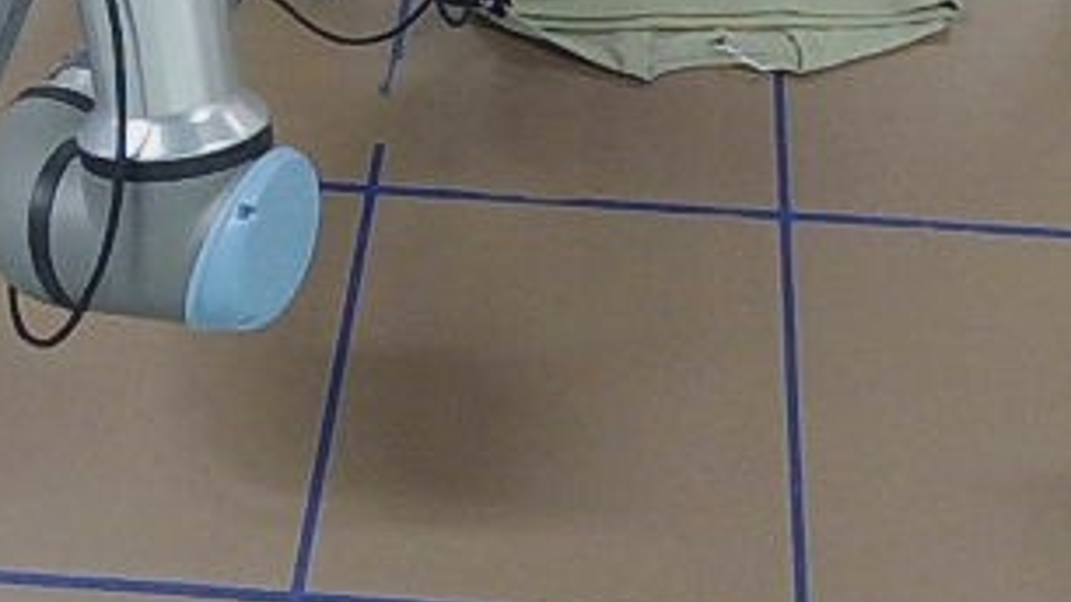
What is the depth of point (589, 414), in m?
1.113
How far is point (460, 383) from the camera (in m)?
1.131
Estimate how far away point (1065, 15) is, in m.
1.392
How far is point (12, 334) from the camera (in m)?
1.155
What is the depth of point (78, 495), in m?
1.069
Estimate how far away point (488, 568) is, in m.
1.034
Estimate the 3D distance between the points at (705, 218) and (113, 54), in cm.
64.5
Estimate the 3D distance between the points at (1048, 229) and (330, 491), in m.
0.710
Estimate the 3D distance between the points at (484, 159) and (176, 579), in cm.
48.5
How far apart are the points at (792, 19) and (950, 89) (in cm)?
17.8
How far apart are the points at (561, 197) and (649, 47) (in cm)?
21.0
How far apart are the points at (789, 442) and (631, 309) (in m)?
0.185
